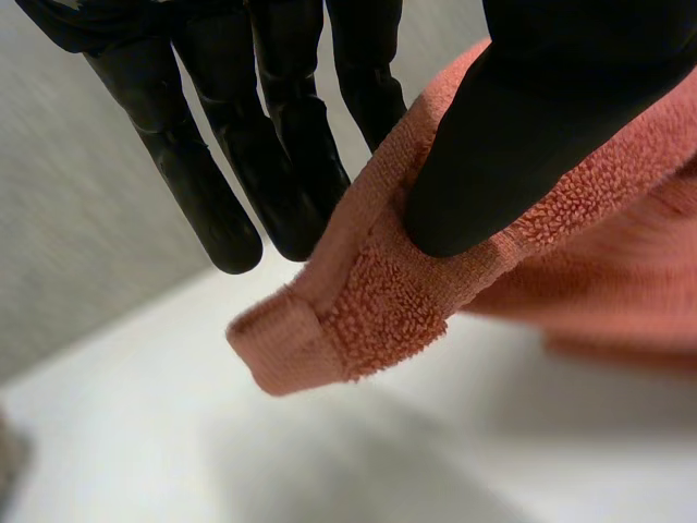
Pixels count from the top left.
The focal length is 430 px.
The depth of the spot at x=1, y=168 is 50 centimetres.
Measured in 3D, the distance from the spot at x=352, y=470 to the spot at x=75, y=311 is 51 centimetres.
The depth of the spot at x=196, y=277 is 64 centimetres.
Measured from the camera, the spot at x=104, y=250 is 57 centimetres away.
